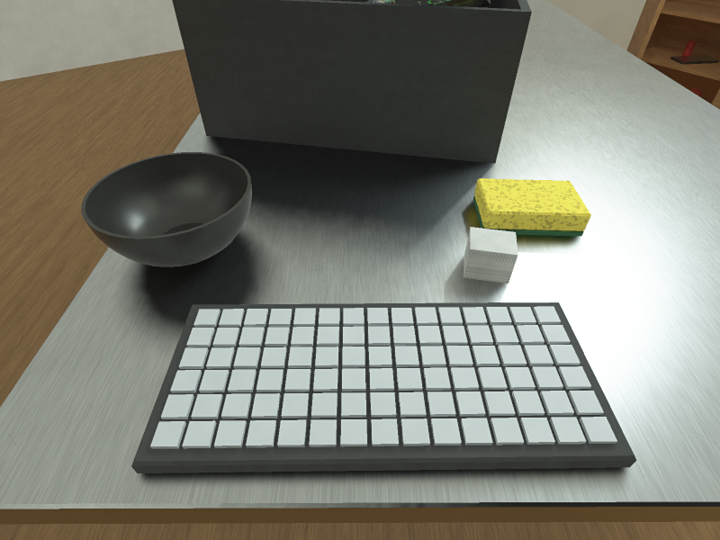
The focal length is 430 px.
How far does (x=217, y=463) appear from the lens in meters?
0.253

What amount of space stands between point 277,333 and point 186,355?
0.065m

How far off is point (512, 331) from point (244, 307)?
21.0 centimetres

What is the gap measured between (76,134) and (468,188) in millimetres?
2467

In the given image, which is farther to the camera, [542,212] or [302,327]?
[542,212]

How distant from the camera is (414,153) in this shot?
56.2cm

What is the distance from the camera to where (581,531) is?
88.6 cm

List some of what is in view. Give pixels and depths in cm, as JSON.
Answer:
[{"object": "bowl", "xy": [170, 207], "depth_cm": 44.7}, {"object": "block", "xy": [490, 255], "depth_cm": 36.8}, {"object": "keyboard", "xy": [380, 391], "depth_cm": 28.8}, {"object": "sponge", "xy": [531, 207], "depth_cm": 42.6}]

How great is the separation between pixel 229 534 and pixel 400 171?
816mm

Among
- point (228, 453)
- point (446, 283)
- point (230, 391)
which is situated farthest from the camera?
point (446, 283)

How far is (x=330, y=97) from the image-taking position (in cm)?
53.4

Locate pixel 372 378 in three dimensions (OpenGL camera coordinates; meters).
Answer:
(0.008, -0.074, -0.291)

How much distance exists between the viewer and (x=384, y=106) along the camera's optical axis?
52.8 centimetres

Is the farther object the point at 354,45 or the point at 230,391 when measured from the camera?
the point at 354,45

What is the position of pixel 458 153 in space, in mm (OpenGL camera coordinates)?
(127, 150, -550)

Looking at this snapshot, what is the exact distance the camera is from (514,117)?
25.84 inches

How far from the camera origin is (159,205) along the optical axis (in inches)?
17.41

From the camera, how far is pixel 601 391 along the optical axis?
0.288 metres
